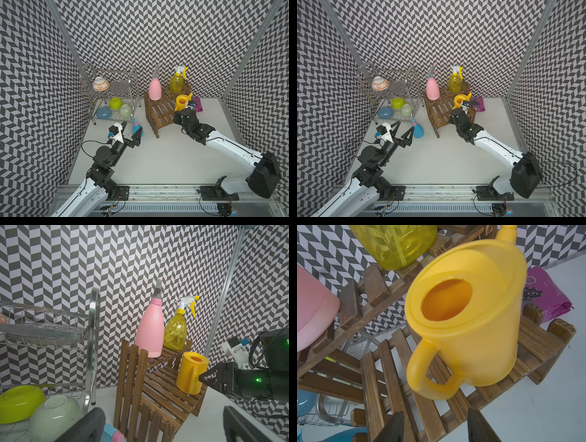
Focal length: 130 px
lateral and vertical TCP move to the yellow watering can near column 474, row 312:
1.1 inches right, then 2.5 inches up
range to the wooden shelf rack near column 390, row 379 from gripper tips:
6.4 inches
